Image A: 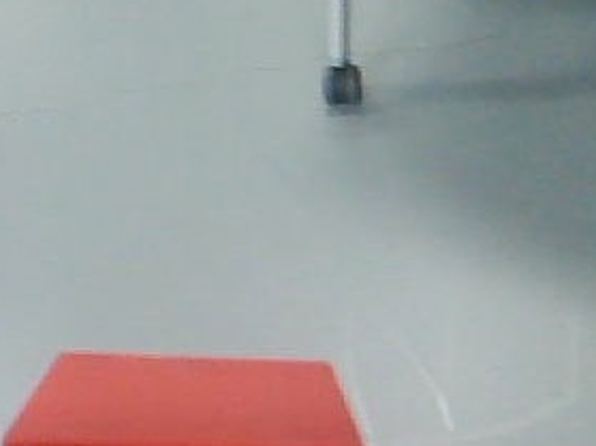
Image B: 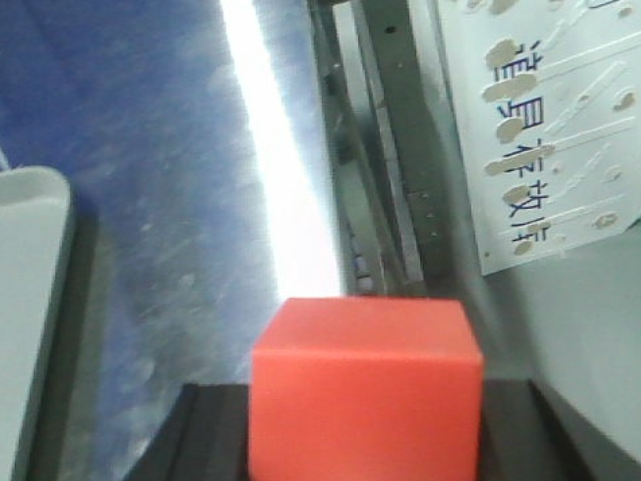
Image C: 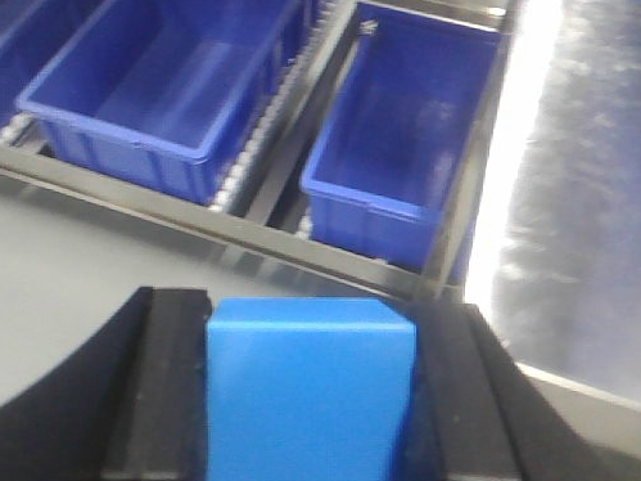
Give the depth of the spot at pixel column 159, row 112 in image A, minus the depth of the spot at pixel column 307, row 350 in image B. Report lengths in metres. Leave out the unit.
1.41
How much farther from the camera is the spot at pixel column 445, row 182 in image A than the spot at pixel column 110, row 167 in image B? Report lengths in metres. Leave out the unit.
0.96
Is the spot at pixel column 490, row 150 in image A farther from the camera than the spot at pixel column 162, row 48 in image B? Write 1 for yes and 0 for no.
1
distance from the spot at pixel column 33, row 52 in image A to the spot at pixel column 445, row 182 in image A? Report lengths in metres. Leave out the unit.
0.75
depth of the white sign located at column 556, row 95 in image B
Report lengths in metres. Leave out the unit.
0.95
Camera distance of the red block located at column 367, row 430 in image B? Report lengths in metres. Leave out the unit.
0.10
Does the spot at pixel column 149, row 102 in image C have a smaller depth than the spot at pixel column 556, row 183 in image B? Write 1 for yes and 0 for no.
0
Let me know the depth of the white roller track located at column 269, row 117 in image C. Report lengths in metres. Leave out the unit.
1.14
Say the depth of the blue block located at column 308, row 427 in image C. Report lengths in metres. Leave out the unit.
0.11
